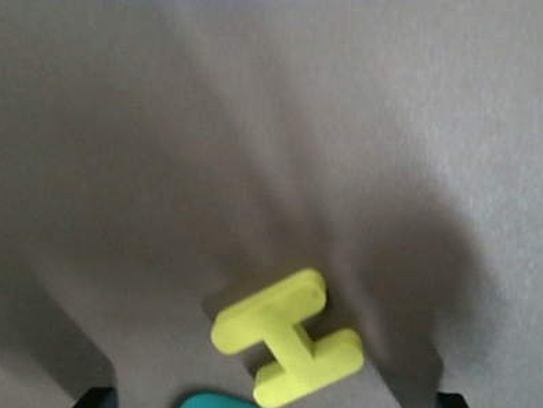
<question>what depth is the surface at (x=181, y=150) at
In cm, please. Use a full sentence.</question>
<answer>The surface at (x=181, y=150) is at a depth of 12.7 centimeters.</answer>
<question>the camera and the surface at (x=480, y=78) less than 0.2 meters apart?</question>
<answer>yes</answer>
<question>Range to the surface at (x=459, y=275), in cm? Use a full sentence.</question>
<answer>The camera is separated from the surface at (x=459, y=275) by 13.3 centimeters.</answer>
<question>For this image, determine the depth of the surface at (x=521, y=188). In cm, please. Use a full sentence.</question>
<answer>The z-distance from the camera to the surface at (x=521, y=188) is 12.4 centimeters.</answer>
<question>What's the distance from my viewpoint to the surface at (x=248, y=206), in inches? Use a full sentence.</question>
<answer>From the lens, the surface at (x=248, y=206) is about 5.1 inches away.</answer>
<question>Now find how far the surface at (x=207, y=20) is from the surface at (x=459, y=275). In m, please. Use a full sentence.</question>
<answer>The surface at (x=459, y=275) and the surface at (x=207, y=20) sit about 0.086 meters from each other.</answer>
